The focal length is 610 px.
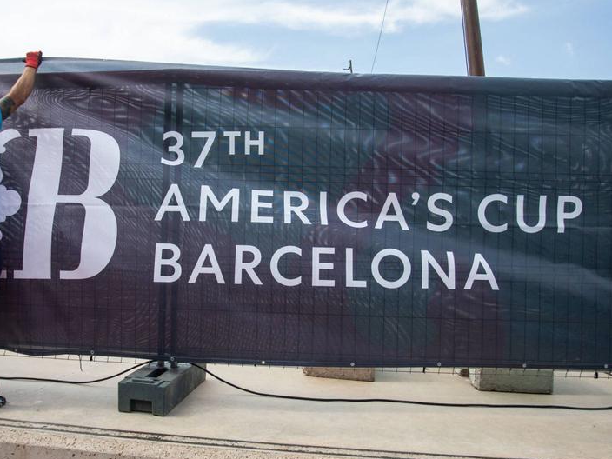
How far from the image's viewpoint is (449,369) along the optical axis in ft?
17.6

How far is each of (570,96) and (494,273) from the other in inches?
45.4

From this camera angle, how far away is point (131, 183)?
363 centimetres

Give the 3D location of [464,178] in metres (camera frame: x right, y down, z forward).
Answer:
(0.94, -0.30, 3.70)

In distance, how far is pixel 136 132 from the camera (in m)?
3.67

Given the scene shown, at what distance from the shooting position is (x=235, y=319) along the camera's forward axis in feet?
11.7

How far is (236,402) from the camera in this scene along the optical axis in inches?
145

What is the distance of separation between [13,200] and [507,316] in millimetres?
3075

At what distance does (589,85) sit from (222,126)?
7.25ft

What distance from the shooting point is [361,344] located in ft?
11.8

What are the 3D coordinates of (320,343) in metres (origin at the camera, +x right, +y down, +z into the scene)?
(0.08, 0.68, 3.58)

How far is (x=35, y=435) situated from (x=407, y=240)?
228 centimetres

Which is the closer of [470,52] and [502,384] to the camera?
[502,384]

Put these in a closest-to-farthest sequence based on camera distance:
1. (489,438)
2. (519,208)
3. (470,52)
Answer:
(489,438) → (519,208) → (470,52)

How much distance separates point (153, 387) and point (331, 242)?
1.31 metres

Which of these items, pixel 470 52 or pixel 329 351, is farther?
pixel 470 52

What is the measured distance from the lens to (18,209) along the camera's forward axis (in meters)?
3.65

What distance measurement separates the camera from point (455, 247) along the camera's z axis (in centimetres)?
365

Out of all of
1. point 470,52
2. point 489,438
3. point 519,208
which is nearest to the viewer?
point 489,438

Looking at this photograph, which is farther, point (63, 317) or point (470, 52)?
point (470, 52)

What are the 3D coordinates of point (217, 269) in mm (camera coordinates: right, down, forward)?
(-528, 236, 3577)

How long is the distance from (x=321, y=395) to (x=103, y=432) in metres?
1.50

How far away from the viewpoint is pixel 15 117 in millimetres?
3734
